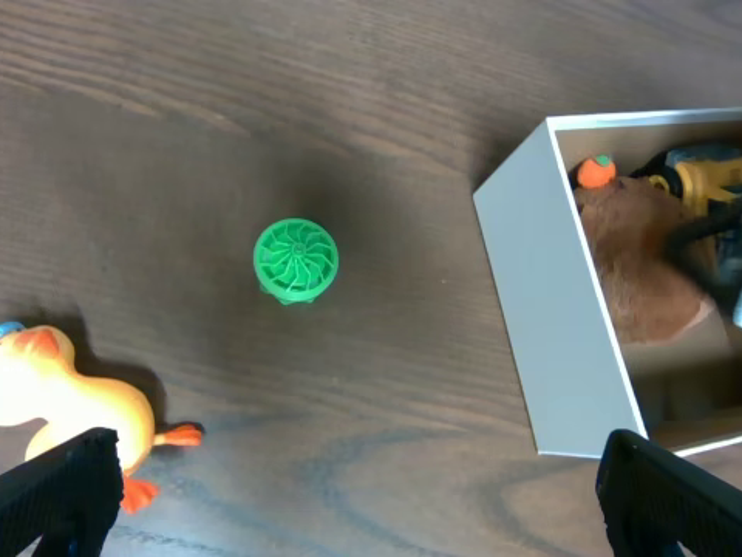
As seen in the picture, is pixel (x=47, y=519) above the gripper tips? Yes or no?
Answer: no
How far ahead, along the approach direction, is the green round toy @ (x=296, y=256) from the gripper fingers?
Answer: around 20.5 centimetres
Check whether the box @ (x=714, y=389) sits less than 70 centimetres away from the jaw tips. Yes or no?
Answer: yes
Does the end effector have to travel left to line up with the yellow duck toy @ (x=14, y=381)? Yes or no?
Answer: yes
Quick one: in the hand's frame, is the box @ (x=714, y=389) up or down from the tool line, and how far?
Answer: down by 16.2 centimetres
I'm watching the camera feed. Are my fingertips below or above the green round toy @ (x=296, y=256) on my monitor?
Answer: below
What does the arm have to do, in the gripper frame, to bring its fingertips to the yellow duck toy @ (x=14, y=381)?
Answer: left by 16.4 centimetres, down by 7.9 centimetres, forward by 12.3 centimetres
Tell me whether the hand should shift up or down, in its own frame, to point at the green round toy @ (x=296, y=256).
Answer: down
